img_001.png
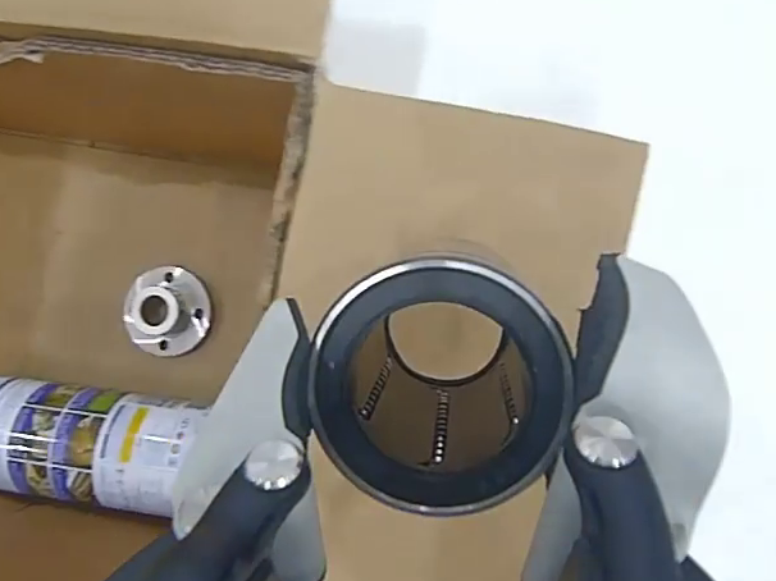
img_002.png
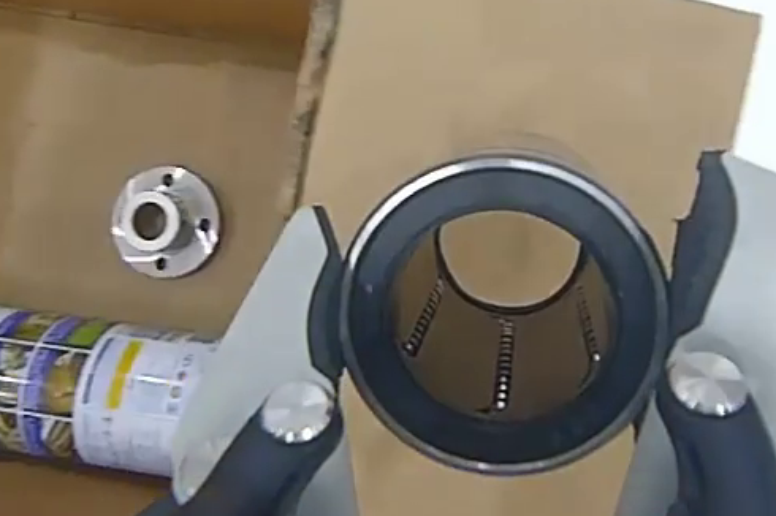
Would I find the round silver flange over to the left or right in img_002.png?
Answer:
left
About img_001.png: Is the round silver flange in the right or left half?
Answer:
left
